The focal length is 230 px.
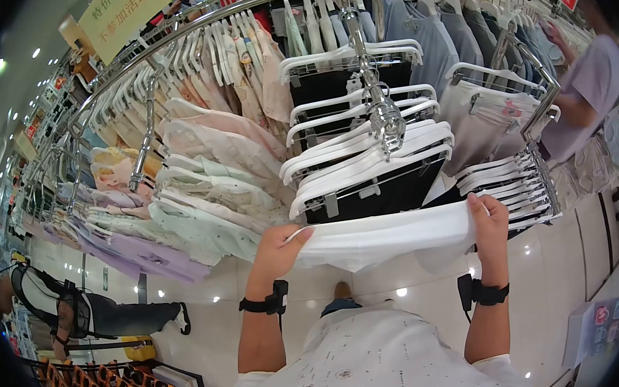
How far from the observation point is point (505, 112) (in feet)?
1.431

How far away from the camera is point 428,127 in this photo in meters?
0.398

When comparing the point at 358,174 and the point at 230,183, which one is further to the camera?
the point at 230,183

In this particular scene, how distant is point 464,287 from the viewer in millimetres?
316

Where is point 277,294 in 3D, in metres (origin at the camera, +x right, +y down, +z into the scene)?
(-0.063, 0.199, 0.415)

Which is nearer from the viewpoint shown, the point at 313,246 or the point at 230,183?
the point at 313,246

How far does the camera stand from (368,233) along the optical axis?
1.196 feet

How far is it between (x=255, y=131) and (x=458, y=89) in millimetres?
583

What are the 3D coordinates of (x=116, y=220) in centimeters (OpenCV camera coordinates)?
(-67.9, 10.3, 57.5)

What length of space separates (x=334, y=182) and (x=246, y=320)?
29.4 cm

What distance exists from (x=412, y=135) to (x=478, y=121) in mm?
227

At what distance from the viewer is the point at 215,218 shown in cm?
49.9

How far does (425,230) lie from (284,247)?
9.41 inches

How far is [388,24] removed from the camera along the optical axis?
664 millimetres

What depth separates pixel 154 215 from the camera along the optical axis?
0.540 metres

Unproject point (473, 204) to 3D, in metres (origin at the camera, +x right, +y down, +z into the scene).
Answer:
(0.265, 0.020, 0.296)

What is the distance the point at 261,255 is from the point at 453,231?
324 millimetres

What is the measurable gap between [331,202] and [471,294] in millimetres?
321

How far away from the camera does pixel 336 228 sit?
1.196ft

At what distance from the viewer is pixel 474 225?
296 millimetres
